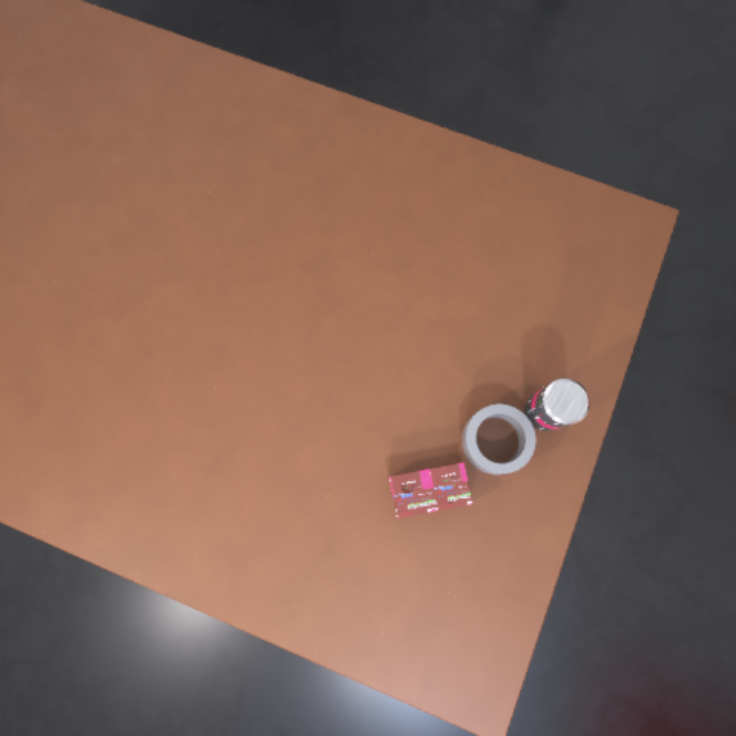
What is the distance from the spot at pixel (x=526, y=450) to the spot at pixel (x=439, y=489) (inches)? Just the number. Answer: 6
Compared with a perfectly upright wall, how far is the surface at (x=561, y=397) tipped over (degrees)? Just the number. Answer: 90
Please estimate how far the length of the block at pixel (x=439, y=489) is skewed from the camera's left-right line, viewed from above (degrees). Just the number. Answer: 11
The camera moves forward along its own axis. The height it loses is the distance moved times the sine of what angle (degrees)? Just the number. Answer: 79
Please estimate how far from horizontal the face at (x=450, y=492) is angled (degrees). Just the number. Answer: 1
